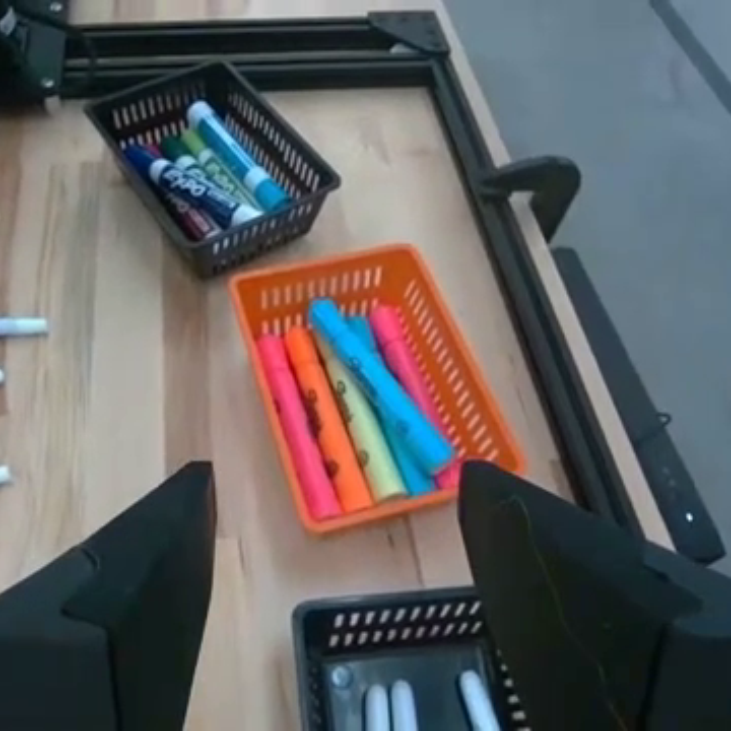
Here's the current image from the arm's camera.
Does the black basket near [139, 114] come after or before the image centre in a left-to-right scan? before
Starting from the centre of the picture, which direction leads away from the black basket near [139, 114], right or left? right
